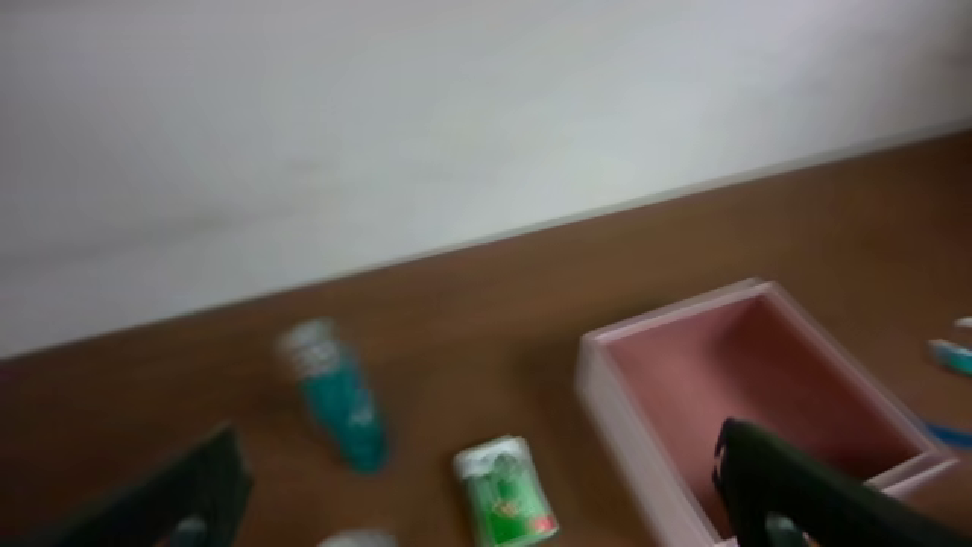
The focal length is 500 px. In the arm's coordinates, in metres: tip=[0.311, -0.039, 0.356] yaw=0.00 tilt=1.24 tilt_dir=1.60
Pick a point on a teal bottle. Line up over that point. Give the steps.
Teal bottle: pixel (336, 389)
Going straight down, the gripper lands: below the picture
Error right in the picture ≈ -0.136 m
Error up in the picture ≈ 0.165 m
Picture right, in the arm's axes = (cos(yaw), sin(yaw)) = (cos(0.00), sin(0.00)) = (1.000, 0.000)
Picture up, in the arm's axes = (-sin(yaw), cos(yaw)) = (0.000, 1.000)
Move = error right · picture right + error up · picture up = -0.136 · (1.000, 0.000) + 0.165 · (0.000, 1.000) = (-0.136, 0.165) m
Target = tip + move = (0.311, -0.039) + (-0.136, 0.165) = (0.175, 0.126) m
Length of the move = √((-0.136)² + 0.165²) = 0.214 m
Already lined up (within 0.02 m)? 0.214 ≥ 0.02, so no
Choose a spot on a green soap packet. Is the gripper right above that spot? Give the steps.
Green soap packet: pixel (514, 518)
Going straight down, the gripper lands: below the picture
Error right in the picture ≈ -0.002 m
Error up in the picture ≈ 0.100 m
Picture right, in the arm's axes = (cos(yaw), sin(yaw)) = (cos(0.00), sin(0.00)) = (1.000, 0.000)
Picture up, in the arm's axes = (-sin(yaw), cos(yaw)) = (0.000, 1.000)
Move = error right · picture right + error up · picture up = -0.002 · (1.000, 0.000) + 0.100 · (0.000, 1.000) = (-0.002, 0.100) m
Target = tip + move = (0.311, -0.039) + (-0.002, 0.100) = (0.309, 0.061) m
Length of the move = √((-0.002)² + 0.100²) = 0.100 m
Lined up (within 0.02 m)? 0.100 ≥ 0.02, so no
